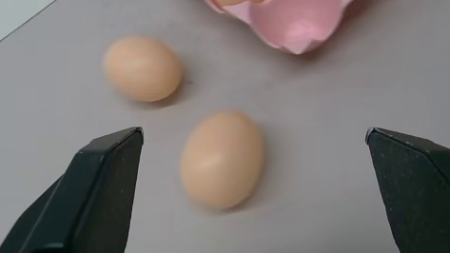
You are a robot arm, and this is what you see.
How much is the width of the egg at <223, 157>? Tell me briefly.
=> Just about 37 mm.
